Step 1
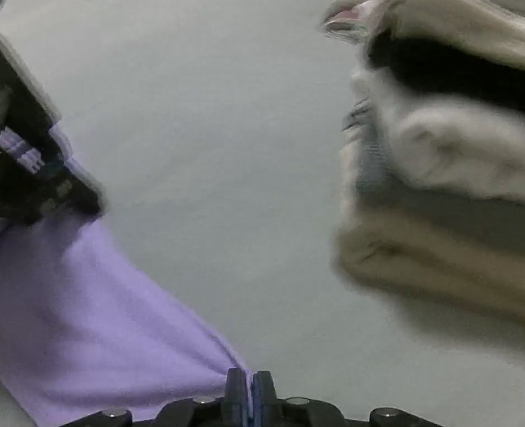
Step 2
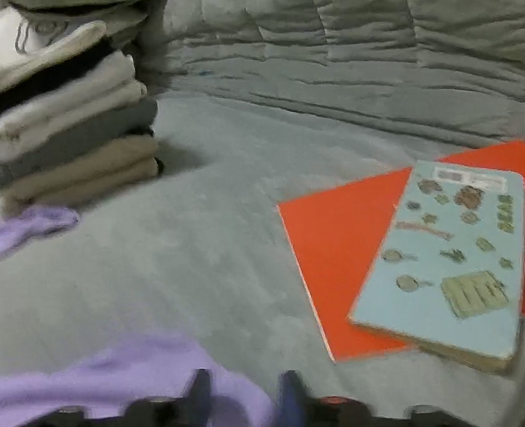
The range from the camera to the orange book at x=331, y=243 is 26.9 centimeters.
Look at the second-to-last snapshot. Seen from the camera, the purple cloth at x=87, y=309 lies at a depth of 19.6 centimeters.
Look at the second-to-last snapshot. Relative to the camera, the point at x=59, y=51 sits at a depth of 56.1 centimeters.
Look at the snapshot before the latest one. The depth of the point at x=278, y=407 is 9.7 centimeters.
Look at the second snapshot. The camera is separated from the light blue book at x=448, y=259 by 22.3 centimeters.
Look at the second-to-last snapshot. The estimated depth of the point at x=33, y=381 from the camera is 15.3 centimeters.
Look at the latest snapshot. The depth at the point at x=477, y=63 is 36.3 centimeters.
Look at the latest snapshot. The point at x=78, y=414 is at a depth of 7.6 centimeters.
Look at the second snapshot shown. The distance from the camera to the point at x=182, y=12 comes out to 78.7 centimeters.
